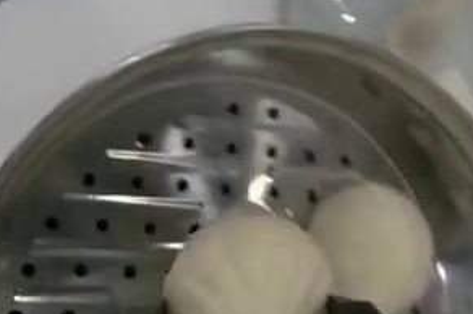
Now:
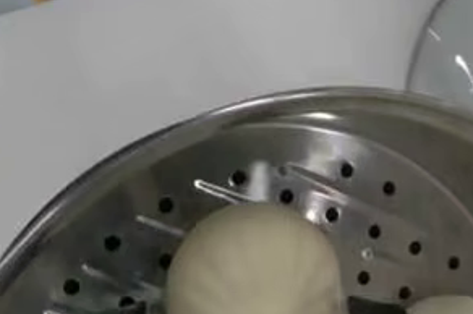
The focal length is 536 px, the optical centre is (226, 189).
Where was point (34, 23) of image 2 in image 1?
out of view
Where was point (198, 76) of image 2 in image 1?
[94, 71]
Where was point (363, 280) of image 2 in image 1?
[274, 194]
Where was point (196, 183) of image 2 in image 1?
[109, 153]
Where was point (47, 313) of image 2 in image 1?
[14, 297]
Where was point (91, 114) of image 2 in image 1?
[6, 130]
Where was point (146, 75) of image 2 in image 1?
[46, 82]
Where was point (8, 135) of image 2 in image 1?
out of view
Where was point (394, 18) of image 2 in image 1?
out of view
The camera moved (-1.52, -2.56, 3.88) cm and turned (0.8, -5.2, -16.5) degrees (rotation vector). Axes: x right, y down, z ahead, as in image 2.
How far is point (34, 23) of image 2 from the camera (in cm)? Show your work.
Same point in image 1: out of view, so can't triangulate
Depth by eye ≈ 36.1 cm
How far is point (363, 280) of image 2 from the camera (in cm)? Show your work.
Same point in image 1: (274, 194)
Lens distortion: small
With the camera's turn undone = (274, 194) rotated by (-0.8, 5.2, 16.5) degrees = (318, 222)
Parallax in y = 222 − 280 = -58 px
Pixels from centre = 222 − 189 = 33 px
Depth = (focal length × move down − pixels from centre × move ahead) ÷ parallax = (536 × (-2.56) − 33 × 3.88) ÷ (-58) = (-1372.16 − 128.04) ÷ (-58) = -1500.2 ÷ (-58) = 25.9 cm
